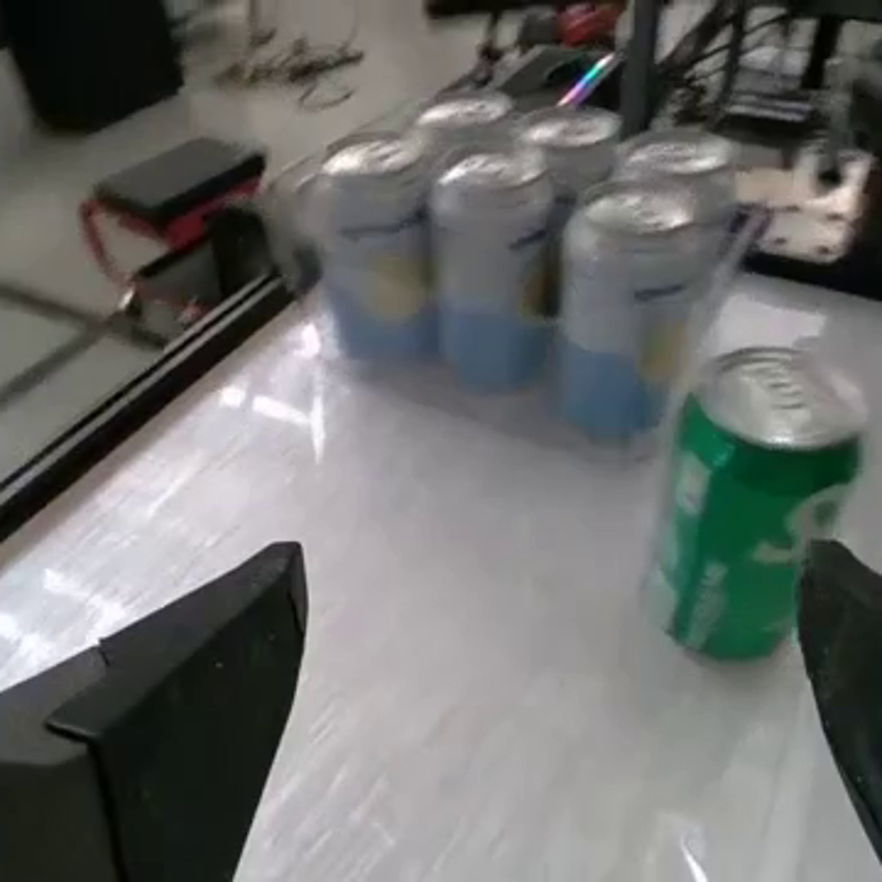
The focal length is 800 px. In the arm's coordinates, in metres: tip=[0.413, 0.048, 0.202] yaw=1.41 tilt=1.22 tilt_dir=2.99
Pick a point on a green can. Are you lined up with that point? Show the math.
Green can: at (768, 449)
Spot straight below the gripper: below the image
Gap right in the image: about 0.080 m
Gap up in the image: about 0.127 m
Image right, in the arm's axes = (cos(yaw), sin(yaw)) = (cos(1.41), sin(1.41)) = (0.160, 0.987)
Image up, in the arm's axes = (-sin(yaw), cos(yaw)) = (-0.987, 0.160)
Move = gap right * image right + gap up * image up = 0.080 * (0.160, 0.987) + 0.127 * (-0.987, 0.160) = (-0.113, 0.099) m
Target = tip + move = (0.413, 0.048) + (-0.113, 0.099) = (0.300, 0.147) m
Length of the move = sqrt((-0.113)^2 + 0.099^2) = 0.150 m
Lined up (within 0.02 m)? 0.150 >= 0.02, so no
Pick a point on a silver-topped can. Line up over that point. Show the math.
Silver-topped can: at (371, 182)
Spot straight below the gripper: below the image
Gap right in the image: about -0.073 m
Gap up in the image: about 0.332 m
Image right, in the arm's axes = (cos(yaw), sin(yaw)) = (cos(1.41), sin(1.41)) = (0.160, 0.987)
Image up, in the arm's axes = (-sin(yaw), cos(yaw)) = (-0.987, 0.160)
Move = gap right * image right + gap up * image up = -0.073 * (0.160, 0.987) + 0.332 * (-0.987, 0.160) = (-0.339, -0.019) m
Target = tip + move = (0.413, 0.048) + (-0.339, -0.019) = (0.074, 0.029) m
Length of the move = sqrt((-0.339)^2 + (-0.019)^2) = 0.340 m
Lined up before moving (within 0.02 m)? 0.340 >= 0.02, so no
